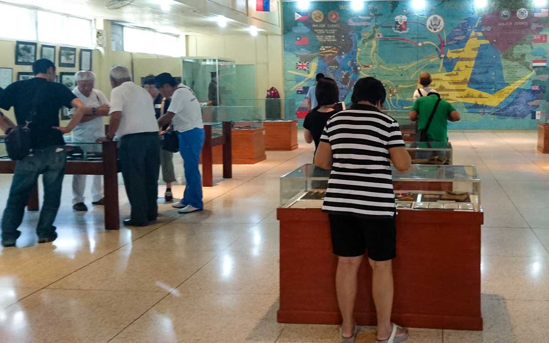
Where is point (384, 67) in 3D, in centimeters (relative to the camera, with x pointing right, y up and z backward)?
(357, 335, -2250)

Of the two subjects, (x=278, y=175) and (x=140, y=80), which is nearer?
(x=278, y=175)

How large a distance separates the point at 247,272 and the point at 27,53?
10.00 m

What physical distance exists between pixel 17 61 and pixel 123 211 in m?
6.61

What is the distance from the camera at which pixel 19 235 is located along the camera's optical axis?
6.61 m

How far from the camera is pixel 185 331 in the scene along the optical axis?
4.17 m

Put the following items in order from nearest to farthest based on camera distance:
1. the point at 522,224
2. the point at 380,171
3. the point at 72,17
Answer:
the point at 380,171
the point at 522,224
the point at 72,17

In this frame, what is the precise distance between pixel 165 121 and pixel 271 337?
4.48 metres

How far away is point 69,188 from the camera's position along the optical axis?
411 inches

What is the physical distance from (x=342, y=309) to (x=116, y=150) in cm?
403

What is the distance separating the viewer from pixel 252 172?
39.6 ft

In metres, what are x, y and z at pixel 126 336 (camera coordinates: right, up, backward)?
(-0.87, -0.97, -4.11)

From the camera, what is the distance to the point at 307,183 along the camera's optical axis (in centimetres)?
444

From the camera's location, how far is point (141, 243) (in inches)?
261

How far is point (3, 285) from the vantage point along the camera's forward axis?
17.2 ft

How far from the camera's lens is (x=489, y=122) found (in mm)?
22109

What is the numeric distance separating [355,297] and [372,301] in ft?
0.80

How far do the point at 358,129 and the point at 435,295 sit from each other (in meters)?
1.13

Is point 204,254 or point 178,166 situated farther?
point 178,166

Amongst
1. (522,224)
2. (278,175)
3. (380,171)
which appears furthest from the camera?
(278,175)

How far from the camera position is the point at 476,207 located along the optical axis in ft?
13.6

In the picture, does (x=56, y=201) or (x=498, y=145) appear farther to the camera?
(x=498, y=145)

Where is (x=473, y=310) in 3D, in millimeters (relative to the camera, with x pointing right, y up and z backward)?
(1168, -814, -4082)
